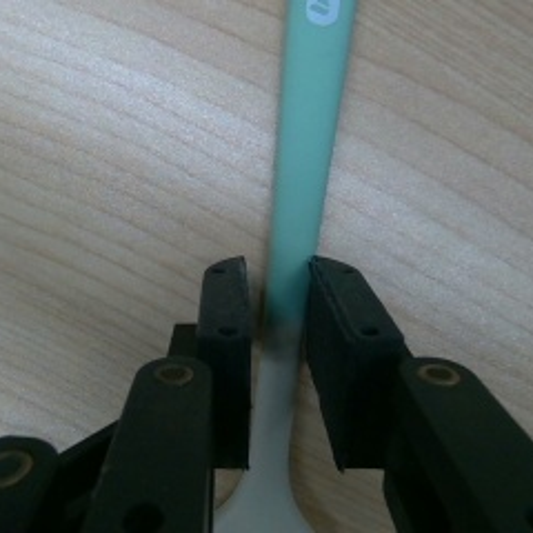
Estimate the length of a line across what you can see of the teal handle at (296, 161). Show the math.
Actual size ~ 1.2 cm
Edge pixels: (276, 160), (329, 164)
Size in the image = sqrt((329 - 276)**2 + (164 - 160)**2) = 53 px
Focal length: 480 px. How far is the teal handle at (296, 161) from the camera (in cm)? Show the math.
Distance = focal length * actual size / size in the image = 480 * 1.2 / 53 = 10.9 cm
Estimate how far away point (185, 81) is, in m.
0.111
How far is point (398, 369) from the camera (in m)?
0.071
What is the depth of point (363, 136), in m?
0.111
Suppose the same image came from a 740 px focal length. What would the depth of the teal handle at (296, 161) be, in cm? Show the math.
Distance = focal length * actual size / size in the image = 740 * 1.2 / 53 = 16.8 cm
